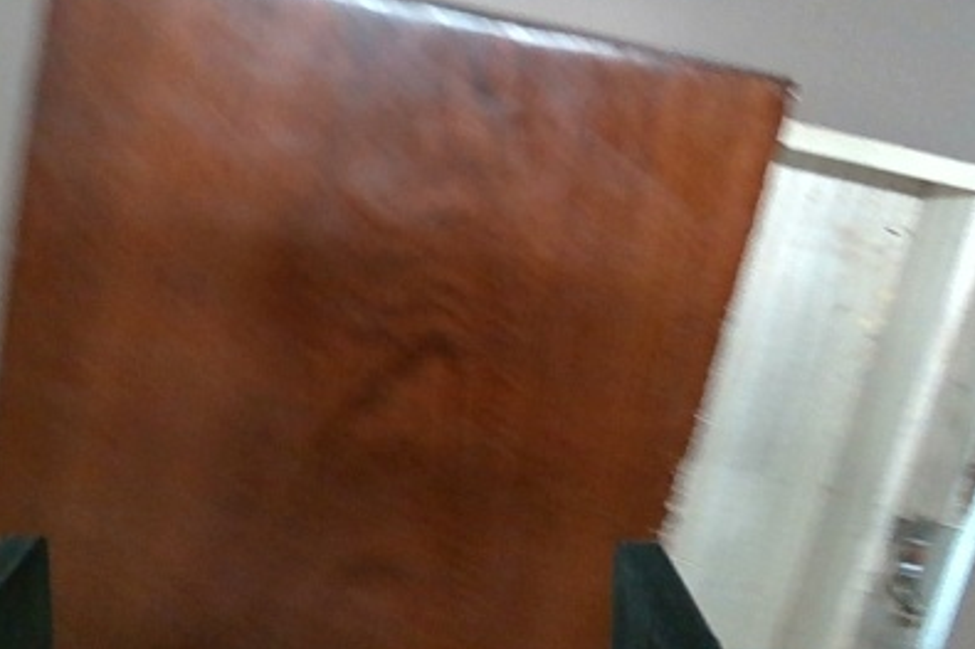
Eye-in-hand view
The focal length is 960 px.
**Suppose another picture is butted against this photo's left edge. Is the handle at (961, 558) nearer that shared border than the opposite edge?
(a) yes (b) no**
(b) no

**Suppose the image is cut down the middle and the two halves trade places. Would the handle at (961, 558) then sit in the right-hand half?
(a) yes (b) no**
(b) no

